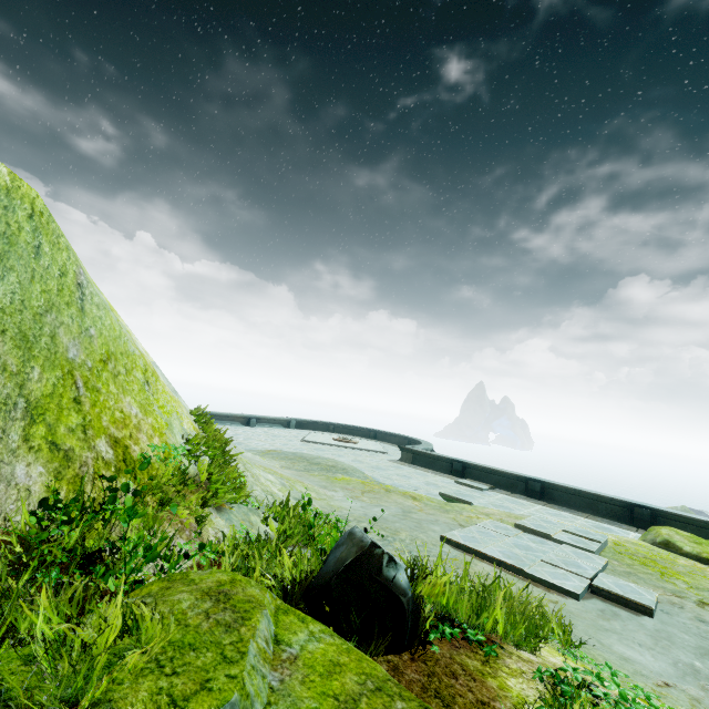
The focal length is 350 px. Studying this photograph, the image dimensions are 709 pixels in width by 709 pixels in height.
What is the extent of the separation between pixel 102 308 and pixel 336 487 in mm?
7383

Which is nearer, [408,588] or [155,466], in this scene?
[408,588]

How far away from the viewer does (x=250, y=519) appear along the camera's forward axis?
5305mm

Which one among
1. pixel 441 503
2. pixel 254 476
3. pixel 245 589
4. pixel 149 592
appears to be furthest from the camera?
pixel 441 503

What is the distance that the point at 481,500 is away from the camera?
13828mm

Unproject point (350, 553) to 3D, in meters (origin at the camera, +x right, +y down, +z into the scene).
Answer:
(-0.03, 1.37, 2.45)

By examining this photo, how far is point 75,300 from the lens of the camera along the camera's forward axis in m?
4.59

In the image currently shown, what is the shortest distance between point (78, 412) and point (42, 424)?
14.6 inches

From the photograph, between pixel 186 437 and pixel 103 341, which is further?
pixel 186 437

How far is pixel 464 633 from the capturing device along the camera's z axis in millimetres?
2572

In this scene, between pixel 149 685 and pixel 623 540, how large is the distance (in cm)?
1137

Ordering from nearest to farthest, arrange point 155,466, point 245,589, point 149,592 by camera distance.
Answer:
point 245,589 → point 149,592 → point 155,466

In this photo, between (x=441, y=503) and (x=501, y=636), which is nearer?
(x=501, y=636)

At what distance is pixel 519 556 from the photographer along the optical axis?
256 inches

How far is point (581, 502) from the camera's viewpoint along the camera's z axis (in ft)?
47.5

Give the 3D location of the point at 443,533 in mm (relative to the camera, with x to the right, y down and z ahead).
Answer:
(1898, 3807, 7543)

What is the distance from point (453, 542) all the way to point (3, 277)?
7.84 metres

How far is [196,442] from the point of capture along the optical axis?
5.72 m

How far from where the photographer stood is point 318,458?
48.8 ft

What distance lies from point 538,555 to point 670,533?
17.9 ft

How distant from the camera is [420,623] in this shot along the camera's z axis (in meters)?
2.57

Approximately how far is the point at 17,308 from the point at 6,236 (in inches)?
35.4

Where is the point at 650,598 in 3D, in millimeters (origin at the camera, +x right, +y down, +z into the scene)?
(4647, 3830, 5559)
